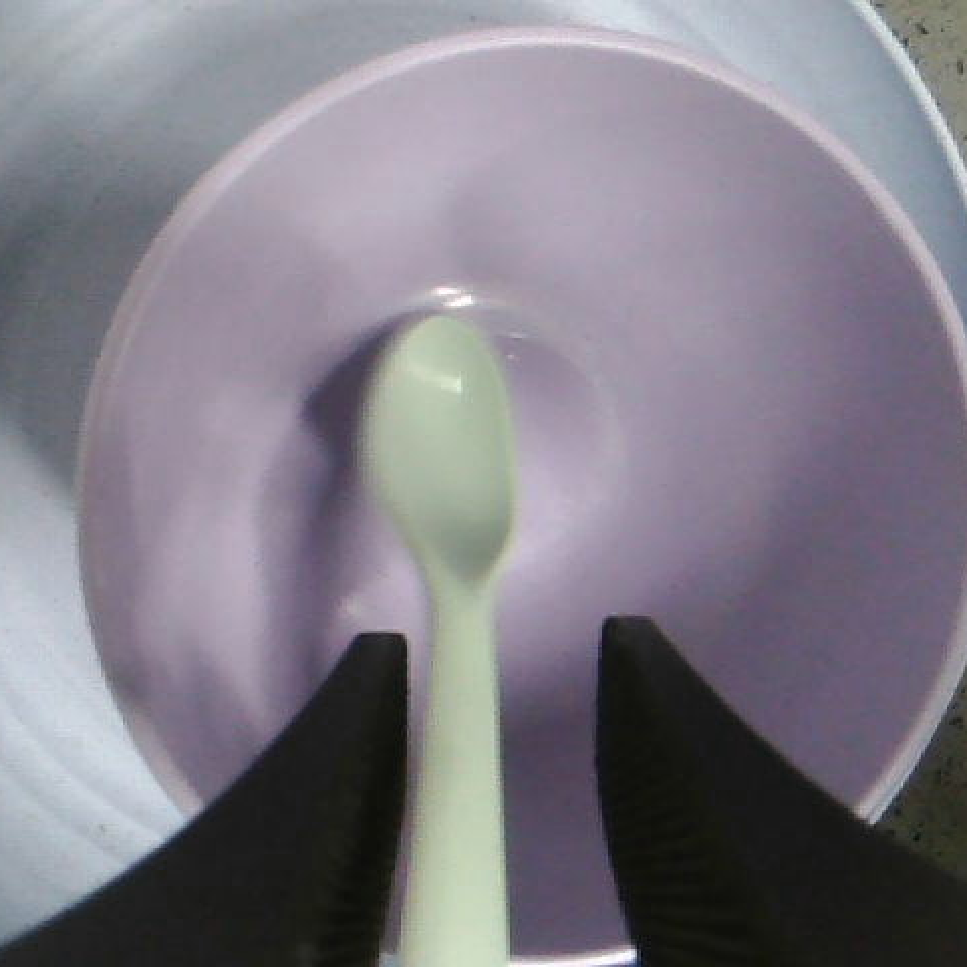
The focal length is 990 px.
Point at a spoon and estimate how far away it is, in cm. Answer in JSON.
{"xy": [438, 428], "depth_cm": 16.3}
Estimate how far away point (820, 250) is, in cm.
15.5
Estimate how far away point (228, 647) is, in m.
0.15
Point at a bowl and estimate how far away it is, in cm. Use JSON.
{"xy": [720, 321], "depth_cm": 17.2}
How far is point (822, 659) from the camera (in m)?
0.16
